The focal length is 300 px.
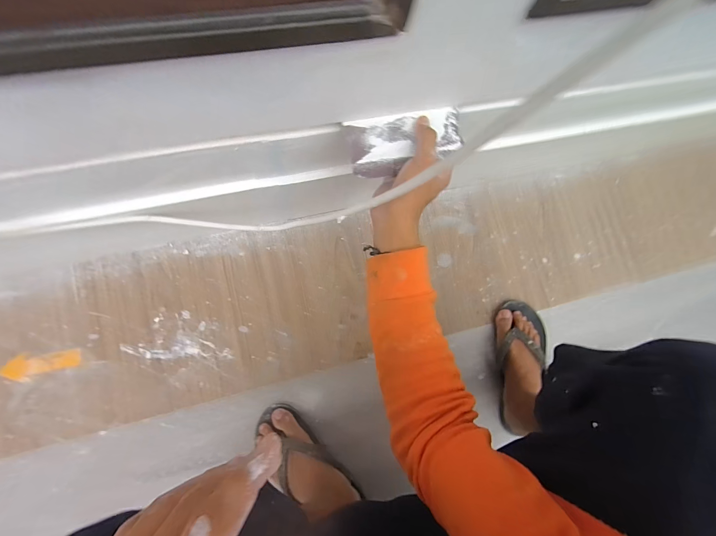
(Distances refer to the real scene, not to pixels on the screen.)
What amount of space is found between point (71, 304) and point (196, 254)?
234 mm

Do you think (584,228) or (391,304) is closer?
(391,304)

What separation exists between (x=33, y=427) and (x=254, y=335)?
405 mm

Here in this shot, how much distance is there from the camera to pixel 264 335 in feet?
1.93

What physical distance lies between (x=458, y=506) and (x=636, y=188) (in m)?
0.85

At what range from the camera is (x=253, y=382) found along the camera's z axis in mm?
577

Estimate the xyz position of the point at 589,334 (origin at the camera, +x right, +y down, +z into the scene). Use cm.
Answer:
(51.6, 14.8, 67.2)

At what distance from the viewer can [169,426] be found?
553 mm

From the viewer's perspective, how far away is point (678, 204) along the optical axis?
73.9 cm

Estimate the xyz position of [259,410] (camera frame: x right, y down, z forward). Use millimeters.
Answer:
(-186, 271, 572)

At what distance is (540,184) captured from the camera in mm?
711

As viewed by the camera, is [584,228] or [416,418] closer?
[416,418]

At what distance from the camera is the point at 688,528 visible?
0.567 ft

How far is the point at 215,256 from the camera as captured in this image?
1.938ft

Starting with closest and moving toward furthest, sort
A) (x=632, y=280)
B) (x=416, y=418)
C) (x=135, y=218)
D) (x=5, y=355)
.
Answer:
(x=416, y=418) → (x=135, y=218) → (x=5, y=355) → (x=632, y=280)

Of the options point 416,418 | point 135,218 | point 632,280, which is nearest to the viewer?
point 416,418

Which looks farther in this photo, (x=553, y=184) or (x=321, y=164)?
(x=553, y=184)

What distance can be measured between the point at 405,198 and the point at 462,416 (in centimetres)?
23.8

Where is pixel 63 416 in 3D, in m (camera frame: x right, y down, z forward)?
(-0.518, 0.260, 0.530)

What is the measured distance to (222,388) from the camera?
0.57m

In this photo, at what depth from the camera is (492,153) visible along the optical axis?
2.159ft

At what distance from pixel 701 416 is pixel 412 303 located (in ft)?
0.71

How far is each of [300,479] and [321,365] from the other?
0.616 ft
